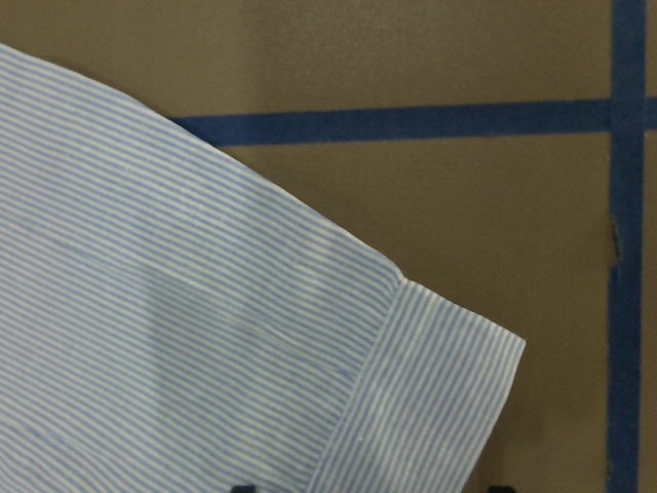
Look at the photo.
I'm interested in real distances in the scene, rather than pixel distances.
Compute the norm of the vector from the point at (190, 38) to the point at (548, 206).
=> Approximately 4.9 inches.
Tell me how far into the scene the point at (35, 157) sits, measured from the camera.
=> About 6.2 inches from the camera.
10 inches — is the point at (548, 206) closer than that to the camera? Write 1 for yes and 0 for no.
=> 1
Compute the depth of the point at (190, 38) in camera coordinates.
=> Estimated at 6.0 inches.
